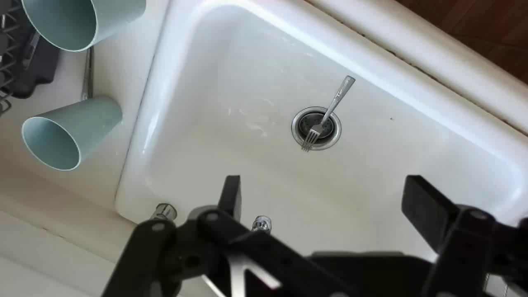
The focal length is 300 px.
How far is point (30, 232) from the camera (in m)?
0.588
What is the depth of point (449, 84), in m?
0.403
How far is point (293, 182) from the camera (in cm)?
77.0
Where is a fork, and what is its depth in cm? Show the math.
Location: (316, 129)
Edges: (303, 150), (351, 77)
Apparent size = √((351 - 303)² + (150 - 77)²) = 87 px
Physical size ≈ 20.3 cm
Depth = focal length × physical size / apparent size = 300 × 20.3 / 87 = 70.0 cm
